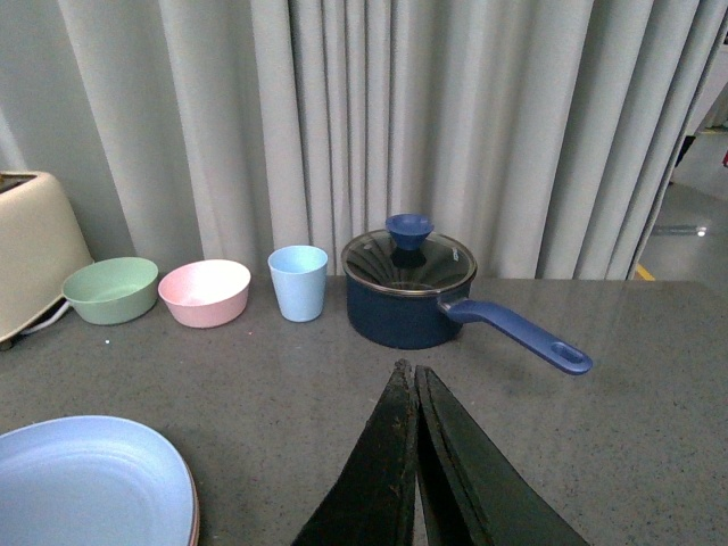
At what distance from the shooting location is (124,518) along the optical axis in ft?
1.148

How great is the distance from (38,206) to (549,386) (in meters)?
0.669

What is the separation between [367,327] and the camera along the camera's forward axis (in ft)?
1.854

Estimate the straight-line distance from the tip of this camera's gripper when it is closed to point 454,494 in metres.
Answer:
0.038

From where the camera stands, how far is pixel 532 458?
42.0cm

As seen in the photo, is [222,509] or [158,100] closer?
[222,509]

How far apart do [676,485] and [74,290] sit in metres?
0.719

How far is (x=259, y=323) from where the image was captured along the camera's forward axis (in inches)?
23.90

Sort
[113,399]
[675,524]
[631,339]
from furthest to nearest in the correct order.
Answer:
[631,339] → [113,399] → [675,524]

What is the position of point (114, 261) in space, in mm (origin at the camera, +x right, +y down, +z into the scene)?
(-366, -26, 658)

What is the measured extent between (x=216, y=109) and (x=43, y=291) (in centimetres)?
33.0

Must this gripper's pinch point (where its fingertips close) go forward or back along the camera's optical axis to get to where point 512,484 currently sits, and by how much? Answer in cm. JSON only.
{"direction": "back", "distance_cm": 3.4}

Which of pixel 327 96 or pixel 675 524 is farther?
pixel 327 96

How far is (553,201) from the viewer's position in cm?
67.7

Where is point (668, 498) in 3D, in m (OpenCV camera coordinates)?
(0.261, 0.189, 0.385)

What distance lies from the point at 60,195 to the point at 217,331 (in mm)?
293

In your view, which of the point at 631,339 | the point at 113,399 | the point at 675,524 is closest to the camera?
the point at 675,524

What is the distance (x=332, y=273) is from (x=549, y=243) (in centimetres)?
34.5

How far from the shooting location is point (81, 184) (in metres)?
0.661

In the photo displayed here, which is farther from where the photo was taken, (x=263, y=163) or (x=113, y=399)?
(x=263, y=163)

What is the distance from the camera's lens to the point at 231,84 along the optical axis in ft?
1.925

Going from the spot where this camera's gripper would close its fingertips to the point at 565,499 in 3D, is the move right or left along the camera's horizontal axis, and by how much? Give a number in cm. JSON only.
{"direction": "right", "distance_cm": 16.4}

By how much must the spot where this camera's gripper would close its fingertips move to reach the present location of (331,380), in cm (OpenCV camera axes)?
(-4.5, 9.2, 41.1)

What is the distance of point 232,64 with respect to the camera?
0.576m

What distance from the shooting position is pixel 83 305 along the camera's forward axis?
22.39 inches

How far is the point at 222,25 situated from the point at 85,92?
21.3 centimetres

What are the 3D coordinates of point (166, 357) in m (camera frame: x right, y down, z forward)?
(-0.237, 0.095, 0.541)
